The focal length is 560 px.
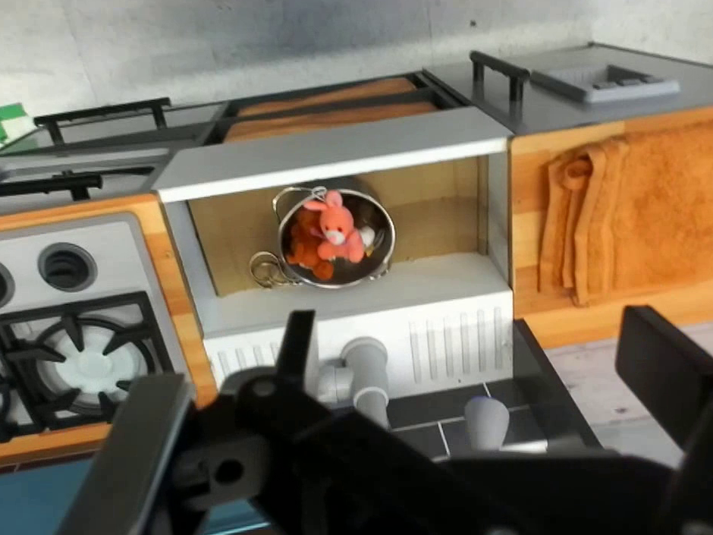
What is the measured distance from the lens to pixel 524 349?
0.57 metres

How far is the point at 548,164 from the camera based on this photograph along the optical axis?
0.52 meters

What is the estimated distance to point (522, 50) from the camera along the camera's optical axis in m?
1.04

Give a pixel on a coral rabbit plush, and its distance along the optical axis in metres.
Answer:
[343, 248], 0.577 metres

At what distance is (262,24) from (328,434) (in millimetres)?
1006

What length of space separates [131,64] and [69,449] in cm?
66.9

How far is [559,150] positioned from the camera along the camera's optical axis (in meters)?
0.51

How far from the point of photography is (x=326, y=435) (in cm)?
9.1

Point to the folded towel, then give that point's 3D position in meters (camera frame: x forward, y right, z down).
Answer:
[676,209], at (0.527, 0.309, -0.057)

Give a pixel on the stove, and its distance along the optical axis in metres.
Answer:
[114, 254], 0.506 metres

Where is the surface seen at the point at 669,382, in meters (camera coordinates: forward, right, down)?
(0.124, 0.071, 0.026)

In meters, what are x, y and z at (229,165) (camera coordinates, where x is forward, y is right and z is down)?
(0.565, -0.127, -0.103)

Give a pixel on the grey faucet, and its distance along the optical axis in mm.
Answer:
(365, 366), 550 mm

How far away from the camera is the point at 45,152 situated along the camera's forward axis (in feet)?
2.63

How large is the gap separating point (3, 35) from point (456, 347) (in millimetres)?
911

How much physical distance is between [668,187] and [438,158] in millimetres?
220

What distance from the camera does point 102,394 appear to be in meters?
0.56

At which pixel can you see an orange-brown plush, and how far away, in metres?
(304,241), 0.590 metres

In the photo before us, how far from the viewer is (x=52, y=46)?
0.97 m

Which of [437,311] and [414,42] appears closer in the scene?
[437,311]

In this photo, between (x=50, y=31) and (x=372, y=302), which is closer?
(x=372, y=302)

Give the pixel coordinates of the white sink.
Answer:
(425, 284)

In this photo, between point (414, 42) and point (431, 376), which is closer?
point (431, 376)
